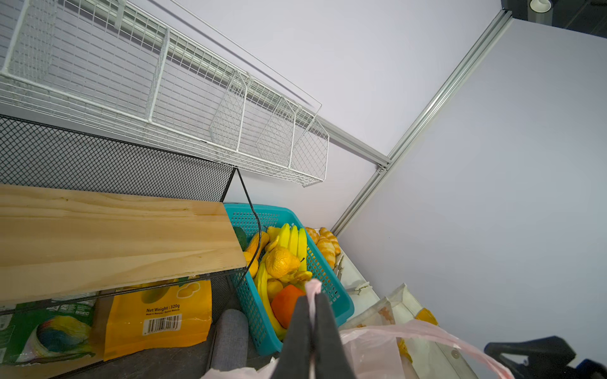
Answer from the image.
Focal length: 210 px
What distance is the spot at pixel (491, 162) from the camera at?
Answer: From where the picture was taken, the spot at pixel (491, 162) is about 64.8 cm away.
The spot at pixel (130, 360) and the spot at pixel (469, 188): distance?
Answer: Taking depth into account, the spot at pixel (130, 360) and the spot at pixel (469, 188) are 89.3 cm apart.
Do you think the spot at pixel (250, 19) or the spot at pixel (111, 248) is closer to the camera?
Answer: Comparing how far the spot at pixel (250, 19) and the spot at pixel (111, 248) are from the camera, the nearer is the spot at pixel (111, 248).
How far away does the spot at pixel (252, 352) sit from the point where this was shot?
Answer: The spot at pixel (252, 352) appears at a camera distance of 42.3 cm.
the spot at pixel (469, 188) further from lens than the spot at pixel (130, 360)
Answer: yep
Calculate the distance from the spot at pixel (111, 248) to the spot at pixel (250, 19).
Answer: Measured in 3D, the distance from the spot at pixel (111, 248) to the spot at pixel (250, 19) is 39.6 cm.
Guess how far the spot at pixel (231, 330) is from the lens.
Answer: The camera is separated from the spot at pixel (231, 330) by 39.8 cm.
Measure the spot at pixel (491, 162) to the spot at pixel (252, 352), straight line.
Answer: distance from the spot at pixel (491, 162) to the spot at pixel (252, 352) is roughly 80.0 cm
